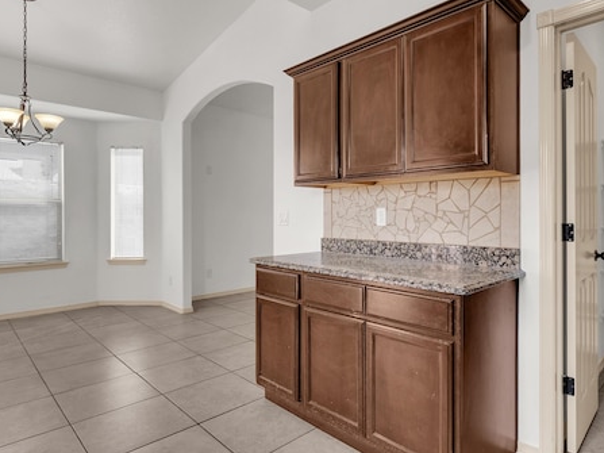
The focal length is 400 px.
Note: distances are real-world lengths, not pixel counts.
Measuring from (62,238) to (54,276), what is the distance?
499mm

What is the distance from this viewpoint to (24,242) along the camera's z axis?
5.37 metres

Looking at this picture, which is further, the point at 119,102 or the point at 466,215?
the point at 119,102

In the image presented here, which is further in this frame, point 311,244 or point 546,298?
point 311,244

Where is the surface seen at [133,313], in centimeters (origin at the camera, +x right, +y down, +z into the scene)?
(-217, 112, 547)

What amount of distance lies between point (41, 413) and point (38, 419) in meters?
0.10

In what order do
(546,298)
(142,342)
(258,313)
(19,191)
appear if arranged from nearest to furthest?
(546,298), (258,313), (142,342), (19,191)

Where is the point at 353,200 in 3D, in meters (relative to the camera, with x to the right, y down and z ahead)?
(0.39, -0.19, 2.91)

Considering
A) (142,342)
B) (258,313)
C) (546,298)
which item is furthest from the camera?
(142,342)

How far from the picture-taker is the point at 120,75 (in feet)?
16.6

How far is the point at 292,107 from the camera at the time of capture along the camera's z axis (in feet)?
10.9

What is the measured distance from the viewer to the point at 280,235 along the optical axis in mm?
3567

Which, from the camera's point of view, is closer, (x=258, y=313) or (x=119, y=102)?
(x=258, y=313)

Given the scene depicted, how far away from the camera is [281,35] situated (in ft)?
11.4

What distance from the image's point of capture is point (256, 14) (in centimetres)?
379

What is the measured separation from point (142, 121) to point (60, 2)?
210cm

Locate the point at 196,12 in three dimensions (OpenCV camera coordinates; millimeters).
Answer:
(-1029, -2133, 3995)

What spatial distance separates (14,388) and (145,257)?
276cm

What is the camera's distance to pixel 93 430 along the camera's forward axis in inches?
99.9

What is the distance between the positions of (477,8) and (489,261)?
4.25 feet

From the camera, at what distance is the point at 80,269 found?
5764 millimetres

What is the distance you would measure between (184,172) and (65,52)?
1.75 m

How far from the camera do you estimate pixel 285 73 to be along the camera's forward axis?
312 cm
